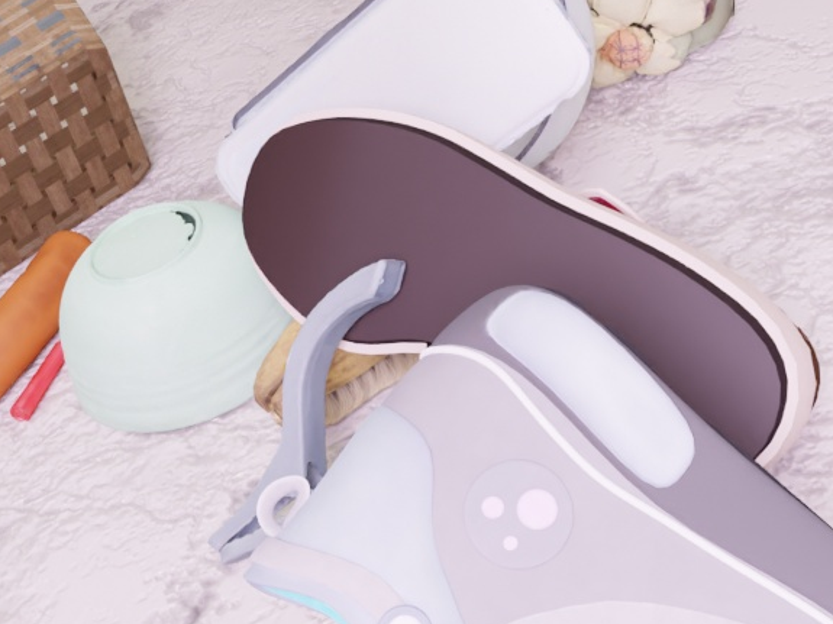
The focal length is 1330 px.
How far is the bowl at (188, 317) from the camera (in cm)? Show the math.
Opposite edges: (59, 317), (290, 317)
True span: about 12.9 cm
Apparent span = 290 - 59 = 231 px
Depth = focal length * true span / apparent span = 1330 * 12.9 / 231 = 74.3 cm
